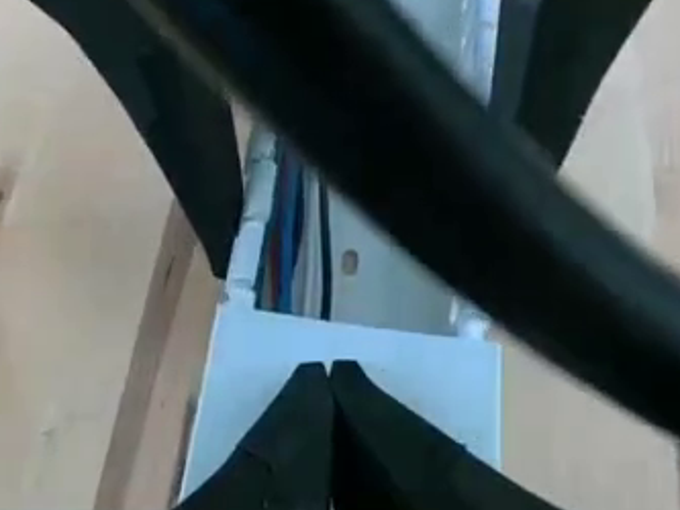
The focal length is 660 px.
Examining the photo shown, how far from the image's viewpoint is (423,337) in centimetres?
11.2

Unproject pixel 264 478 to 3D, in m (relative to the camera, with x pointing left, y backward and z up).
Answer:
(0.008, -0.066, -0.023)

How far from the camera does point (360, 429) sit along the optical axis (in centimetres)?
8.3

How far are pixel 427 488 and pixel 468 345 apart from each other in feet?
0.157

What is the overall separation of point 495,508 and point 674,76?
203 mm

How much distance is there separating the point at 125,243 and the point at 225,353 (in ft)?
0.310

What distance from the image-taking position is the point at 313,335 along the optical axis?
0.363ft

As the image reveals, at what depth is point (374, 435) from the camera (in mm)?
81

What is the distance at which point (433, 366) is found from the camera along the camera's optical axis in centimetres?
11.0

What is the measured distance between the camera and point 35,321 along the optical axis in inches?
7.04

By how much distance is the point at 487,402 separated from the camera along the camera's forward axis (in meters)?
0.109

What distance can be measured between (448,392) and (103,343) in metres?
0.108

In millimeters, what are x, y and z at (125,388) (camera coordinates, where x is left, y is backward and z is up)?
(58, -174, -36)

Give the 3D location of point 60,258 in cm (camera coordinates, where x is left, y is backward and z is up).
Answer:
(8.2, -18.6, -0.1)

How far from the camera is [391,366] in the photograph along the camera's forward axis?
4.31 inches

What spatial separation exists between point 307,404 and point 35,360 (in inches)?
4.68

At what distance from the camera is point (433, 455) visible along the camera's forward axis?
0.075 m

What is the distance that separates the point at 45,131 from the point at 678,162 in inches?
7.73
